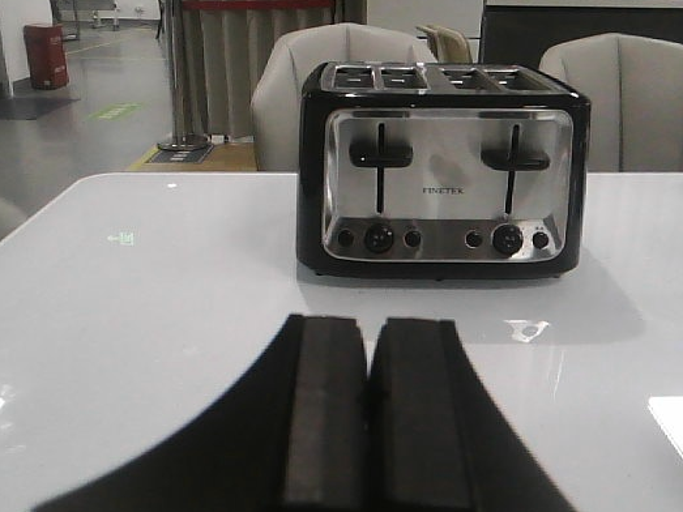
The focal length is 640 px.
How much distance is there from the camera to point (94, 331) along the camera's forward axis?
52.0cm

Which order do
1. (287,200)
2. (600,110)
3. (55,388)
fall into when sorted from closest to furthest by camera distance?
(55,388), (287,200), (600,110)

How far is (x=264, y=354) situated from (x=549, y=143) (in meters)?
0.49

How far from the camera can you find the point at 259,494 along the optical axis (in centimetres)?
6.9

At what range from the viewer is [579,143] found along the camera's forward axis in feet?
1.76

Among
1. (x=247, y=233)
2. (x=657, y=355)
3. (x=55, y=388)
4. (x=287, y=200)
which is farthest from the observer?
(x=287, y=200)

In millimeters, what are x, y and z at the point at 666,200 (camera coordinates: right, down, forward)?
(424, -72, 818)

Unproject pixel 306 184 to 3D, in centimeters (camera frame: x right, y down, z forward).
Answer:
(-3.1, -6.3, 56.5)

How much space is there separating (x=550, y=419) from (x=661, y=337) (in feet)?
0.52

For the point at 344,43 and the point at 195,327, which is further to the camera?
the point at 344,43

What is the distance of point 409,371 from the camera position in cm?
9.8

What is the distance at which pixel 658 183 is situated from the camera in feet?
2.90

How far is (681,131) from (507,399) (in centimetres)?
131.8

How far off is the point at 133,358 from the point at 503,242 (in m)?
0.32

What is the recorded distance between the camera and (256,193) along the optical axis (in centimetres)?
83.8

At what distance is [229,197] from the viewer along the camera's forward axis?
0.82 metres

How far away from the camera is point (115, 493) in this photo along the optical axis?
67 millimetres

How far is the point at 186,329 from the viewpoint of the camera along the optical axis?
519mm

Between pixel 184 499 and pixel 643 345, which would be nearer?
pixel 184 499

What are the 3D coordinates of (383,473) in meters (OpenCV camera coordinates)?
(0.005, 0.026, 0.078)

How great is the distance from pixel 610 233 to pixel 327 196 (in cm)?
35.2

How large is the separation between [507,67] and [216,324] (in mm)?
446

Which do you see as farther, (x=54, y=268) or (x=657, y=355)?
(x=54, y=268)
